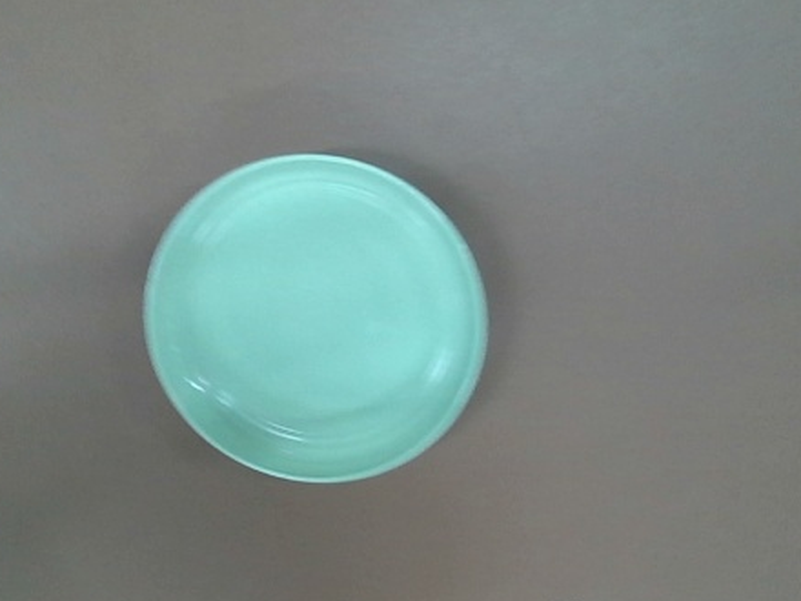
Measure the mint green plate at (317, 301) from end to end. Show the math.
Physical size ~ 19.7 cm
Edges: (146, 318), (485, 318)
Apparent size = 485 - 146 = 339 px
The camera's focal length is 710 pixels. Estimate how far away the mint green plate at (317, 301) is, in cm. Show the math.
Distance from the camera = focal length * physical size / apparent size = 710 * 19.7 / 339 = 41.3 cm
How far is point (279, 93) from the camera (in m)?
0.397
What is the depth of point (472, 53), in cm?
38.7
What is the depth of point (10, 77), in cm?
39.9
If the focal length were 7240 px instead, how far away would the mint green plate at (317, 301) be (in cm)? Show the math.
Distance from the camera = focal length * physical size / apparent size = 7240 * 19.7 / 339 = 420.7 cm
